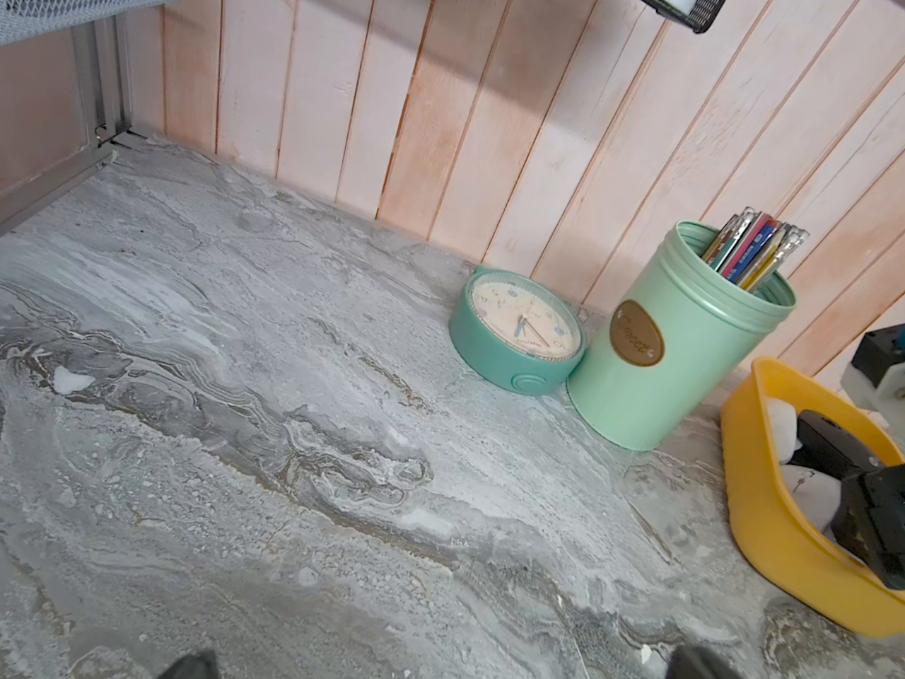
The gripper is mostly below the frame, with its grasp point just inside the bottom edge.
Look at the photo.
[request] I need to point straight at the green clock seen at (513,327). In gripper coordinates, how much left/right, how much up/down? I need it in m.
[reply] right: 0.062, down: 0.049
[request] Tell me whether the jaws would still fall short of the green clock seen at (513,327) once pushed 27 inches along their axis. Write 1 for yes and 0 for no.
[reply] 0
